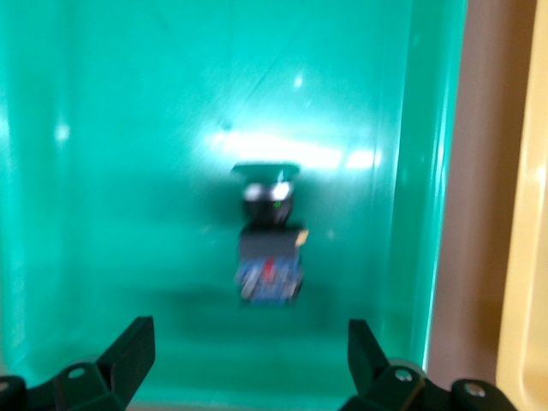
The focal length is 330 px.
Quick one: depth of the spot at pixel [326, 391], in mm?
The z-distance from the camera to the spot at pixel [326, 391] is 206 millimeters.
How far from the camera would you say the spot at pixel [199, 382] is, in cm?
The spot at pixel [199, 382] lies at roughly 20.7 centimeters from the camera.
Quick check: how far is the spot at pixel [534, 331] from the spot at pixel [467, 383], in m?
The distance from the spot at pixel [534, 331] to the spot at pixel [467, 383] is 0.164 meters.
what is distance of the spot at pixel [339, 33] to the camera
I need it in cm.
The camera sees the spot at pixel [339, 33] at a depth of 19.7 centimeters.
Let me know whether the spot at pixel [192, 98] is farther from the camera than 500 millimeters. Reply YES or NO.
NO
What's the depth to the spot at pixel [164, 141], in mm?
The estimated depth of the spot at pixel [164, 141] from the camera is 206 millimeters.
